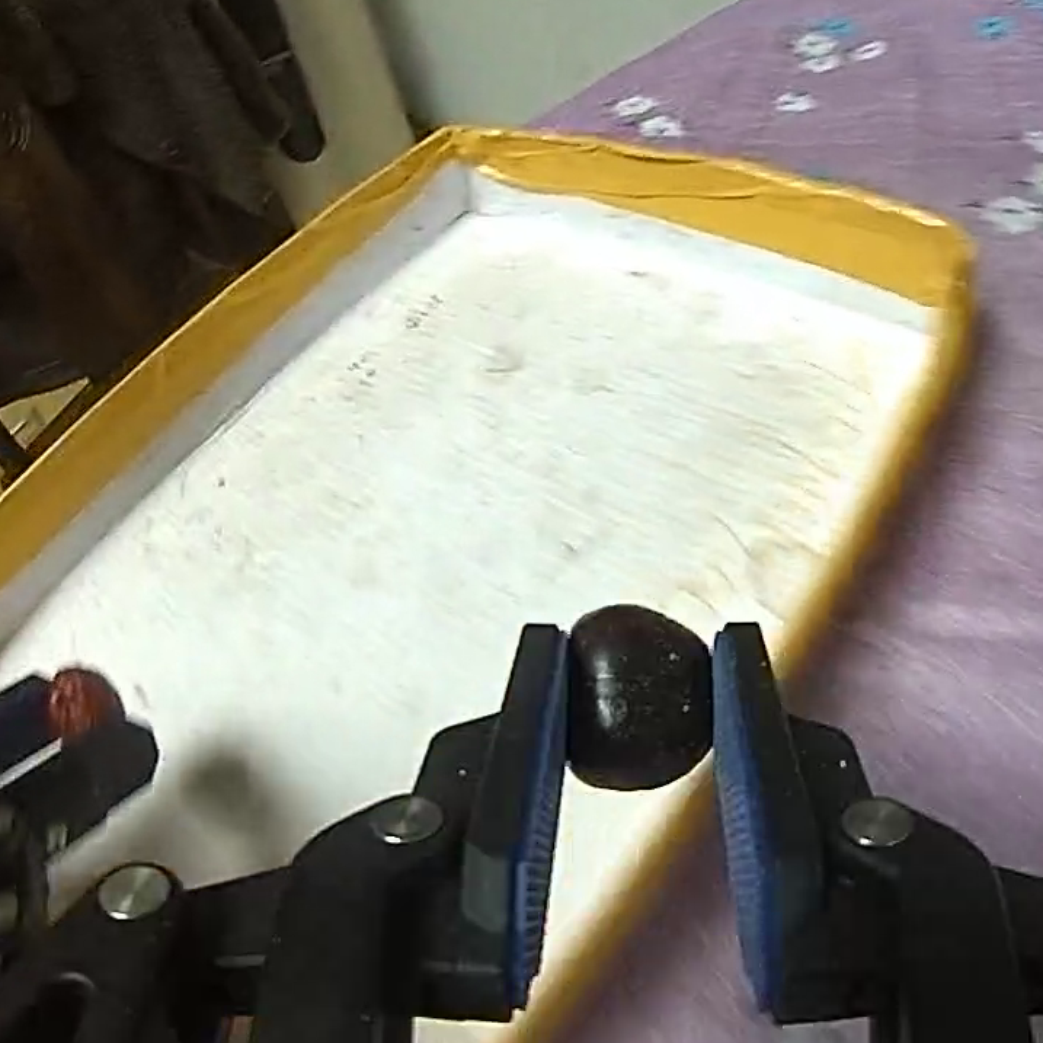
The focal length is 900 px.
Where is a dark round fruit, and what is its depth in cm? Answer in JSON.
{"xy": [639, 674], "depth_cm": 11.0}
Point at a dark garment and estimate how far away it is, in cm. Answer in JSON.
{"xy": [0, 175], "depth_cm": 70.5}
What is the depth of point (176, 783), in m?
0.203
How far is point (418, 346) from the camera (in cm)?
31.3
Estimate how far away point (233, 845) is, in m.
0.190
